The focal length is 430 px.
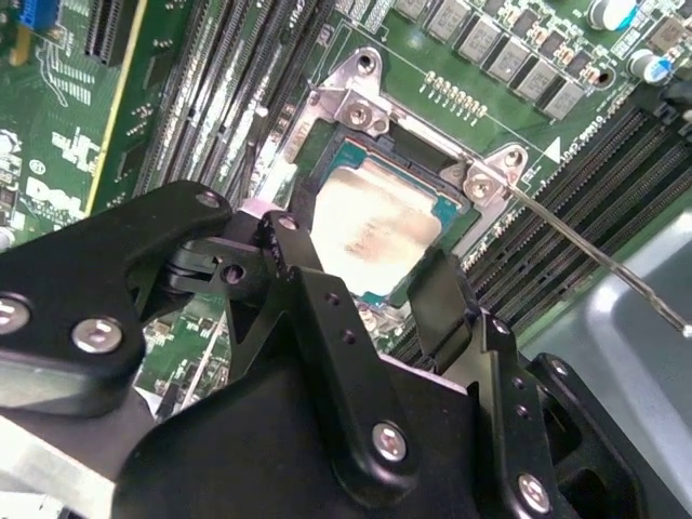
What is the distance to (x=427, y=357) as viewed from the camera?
13.0cm

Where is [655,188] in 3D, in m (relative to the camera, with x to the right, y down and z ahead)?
(0.103, -0.023, 0.140)

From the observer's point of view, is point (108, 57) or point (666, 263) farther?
point (666, 263)

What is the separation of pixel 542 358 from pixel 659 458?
0.165ft

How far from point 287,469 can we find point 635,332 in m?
0.14

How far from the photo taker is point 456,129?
0.14 meters

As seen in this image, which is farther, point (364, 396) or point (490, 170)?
point (490, 170)

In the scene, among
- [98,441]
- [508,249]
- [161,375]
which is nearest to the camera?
[98,441]

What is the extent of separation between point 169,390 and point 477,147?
0.18 meters

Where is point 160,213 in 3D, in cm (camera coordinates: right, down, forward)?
(-3.9, -0.9, 9.1)

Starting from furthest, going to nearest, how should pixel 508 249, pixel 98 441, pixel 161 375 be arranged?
1. pixel 161 375
2. pixel 508 249
3. pixel 98 441

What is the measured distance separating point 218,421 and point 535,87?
0.12m

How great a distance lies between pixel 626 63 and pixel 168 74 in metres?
0.13

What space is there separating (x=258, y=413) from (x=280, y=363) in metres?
0.01

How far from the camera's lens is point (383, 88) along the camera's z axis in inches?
5.09

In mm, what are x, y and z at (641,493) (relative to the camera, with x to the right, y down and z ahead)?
(57, 45, 81)

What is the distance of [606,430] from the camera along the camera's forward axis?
0.09 metres

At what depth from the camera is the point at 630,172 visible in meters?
0.14

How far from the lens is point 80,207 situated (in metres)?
0.16

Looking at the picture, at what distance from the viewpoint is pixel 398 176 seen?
140 millimetres

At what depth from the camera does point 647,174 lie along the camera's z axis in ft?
0.45

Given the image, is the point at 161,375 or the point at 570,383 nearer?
the point at 570,383

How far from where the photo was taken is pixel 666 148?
132 mm
